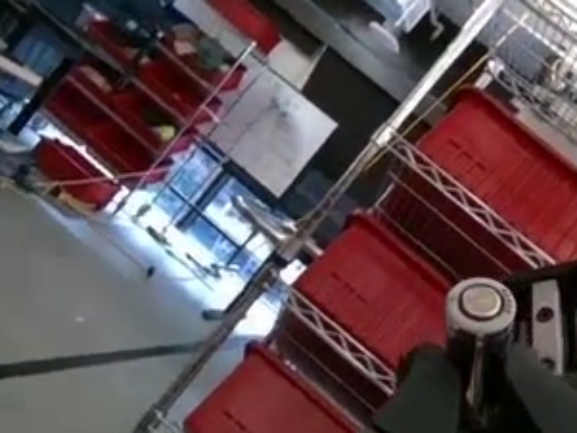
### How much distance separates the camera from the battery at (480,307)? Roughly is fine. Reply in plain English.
The camera is 0.1 meters from the battery at (480,307).

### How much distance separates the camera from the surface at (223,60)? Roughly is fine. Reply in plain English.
The camera is 4.7 meters from the surface at (223,60).

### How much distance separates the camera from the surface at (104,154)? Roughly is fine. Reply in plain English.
The camera is 4.5 meters from the surface at (104,154).

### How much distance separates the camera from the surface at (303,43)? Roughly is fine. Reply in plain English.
The camera is 4.7 meters from the surface at (303,43).

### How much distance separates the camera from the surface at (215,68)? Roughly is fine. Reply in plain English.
The camera is 4.6 meters from the surface at (215,68).

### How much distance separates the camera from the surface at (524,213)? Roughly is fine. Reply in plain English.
The camera is 1.2 meters from the surface at (524,213).

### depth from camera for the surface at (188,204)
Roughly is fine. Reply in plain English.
Roughly 4.7 meters.

